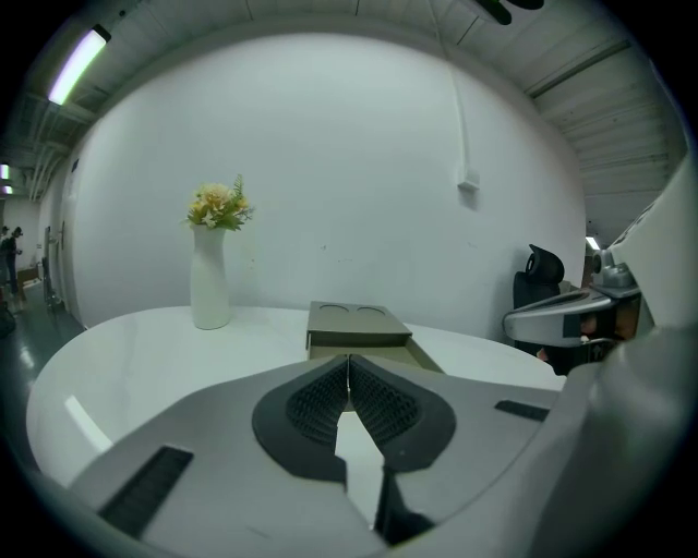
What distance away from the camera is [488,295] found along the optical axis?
61.4 centimetres

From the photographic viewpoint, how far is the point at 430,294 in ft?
1.909

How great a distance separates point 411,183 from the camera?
1.686 ft

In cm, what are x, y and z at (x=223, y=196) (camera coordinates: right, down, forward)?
(-25.5, -16.6, 27.0)

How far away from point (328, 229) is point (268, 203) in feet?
0.722

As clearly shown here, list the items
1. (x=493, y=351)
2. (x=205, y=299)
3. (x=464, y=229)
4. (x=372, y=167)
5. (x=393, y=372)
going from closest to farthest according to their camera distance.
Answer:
(x=393, y=372) < (x=205, y=299) < (x=493, y=351) < (x=372, y=167) < (x=464, y=229)

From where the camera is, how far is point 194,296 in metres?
0.290

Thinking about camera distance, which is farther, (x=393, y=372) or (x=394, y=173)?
(x=394, y=173)

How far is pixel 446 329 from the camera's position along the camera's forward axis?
614 mm

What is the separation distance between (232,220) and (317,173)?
1.055 ft

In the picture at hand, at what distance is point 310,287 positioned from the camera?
1.771 feet

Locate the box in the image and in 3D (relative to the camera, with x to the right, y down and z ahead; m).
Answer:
[356, 324], at (0.020, 0.110, 0.374)

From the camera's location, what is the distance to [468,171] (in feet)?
1.566

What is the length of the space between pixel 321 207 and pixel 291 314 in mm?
351

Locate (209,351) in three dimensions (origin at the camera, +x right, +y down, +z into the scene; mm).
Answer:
(-261, 142, 243)

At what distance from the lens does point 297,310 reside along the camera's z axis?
0.521 metres

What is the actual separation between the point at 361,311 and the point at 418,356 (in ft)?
0.653

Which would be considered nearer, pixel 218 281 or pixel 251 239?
pixel 218 281
